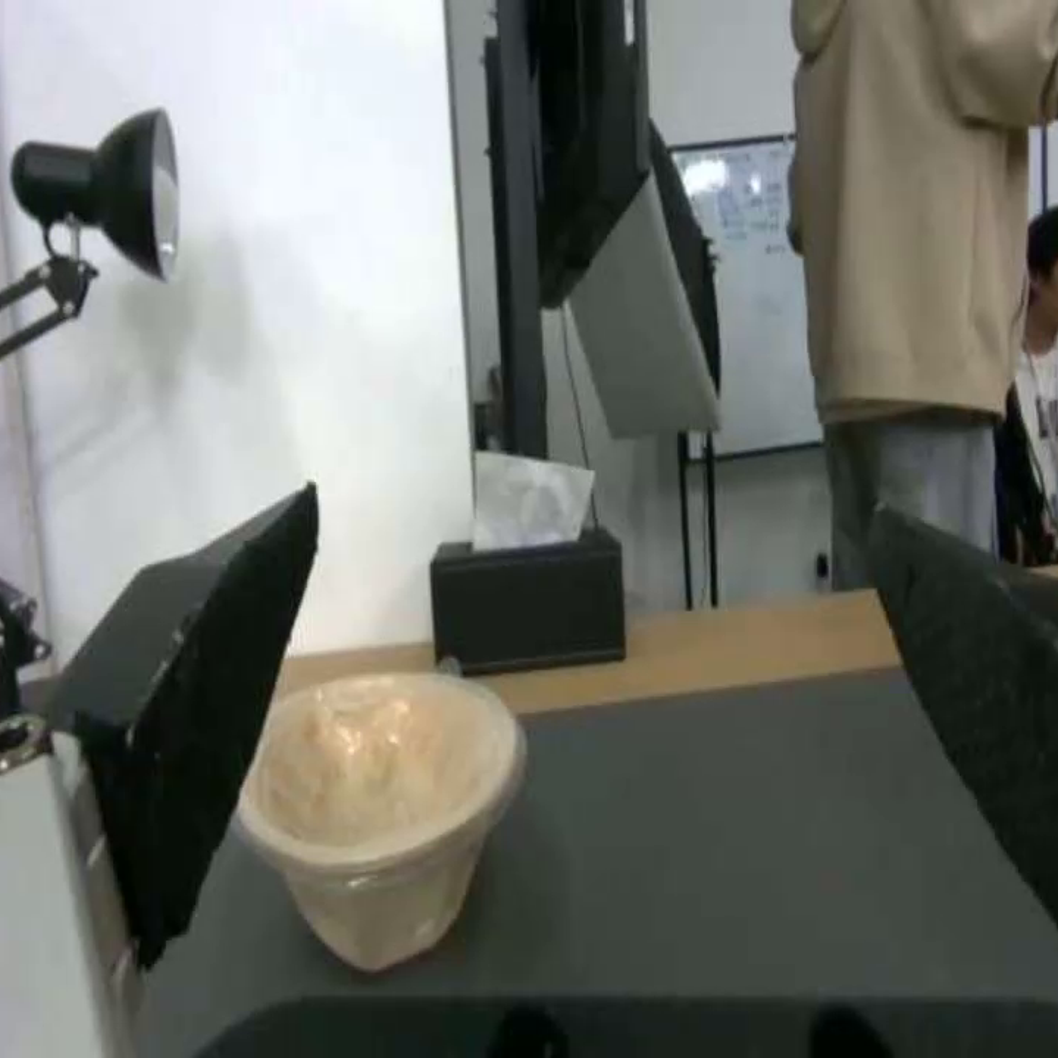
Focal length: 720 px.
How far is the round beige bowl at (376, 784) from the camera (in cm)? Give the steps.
True size ≈ 16.0 cm
Edges: (312, 925), (426, 675)
Apparent size = √((426 - 312)² + (925 - 675)²) = 275 px
Depth = focal length × true size / apparent size = 720 × 16.0 / 275 = 41.9 cm
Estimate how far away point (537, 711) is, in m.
0.633
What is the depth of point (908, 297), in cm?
118.8
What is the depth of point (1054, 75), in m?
1.034
